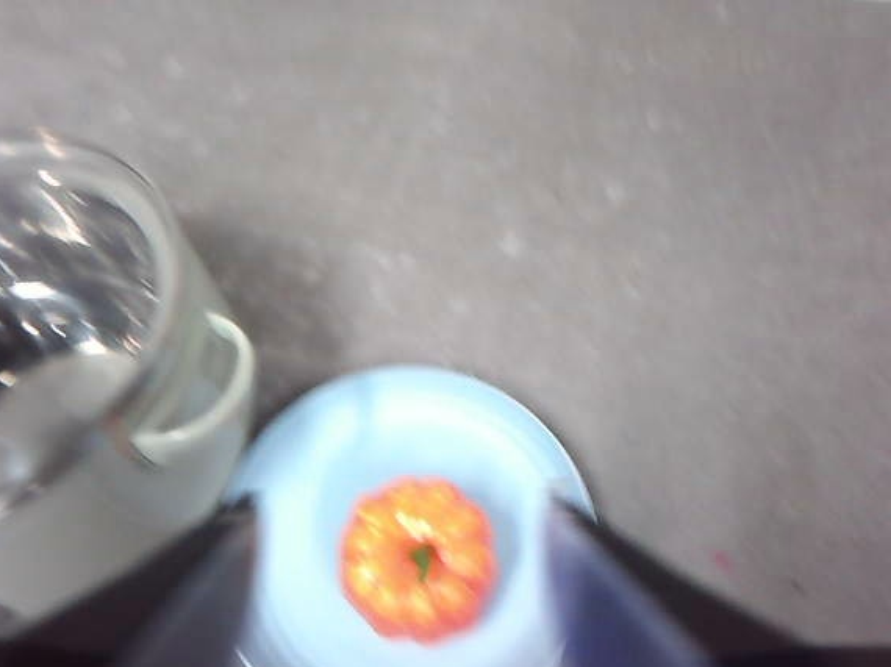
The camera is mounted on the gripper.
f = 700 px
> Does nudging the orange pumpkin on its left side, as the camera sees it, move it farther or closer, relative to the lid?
farther
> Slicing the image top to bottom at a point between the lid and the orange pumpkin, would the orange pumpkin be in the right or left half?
right
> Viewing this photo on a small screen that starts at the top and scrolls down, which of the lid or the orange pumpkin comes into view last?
the orange pumpkin
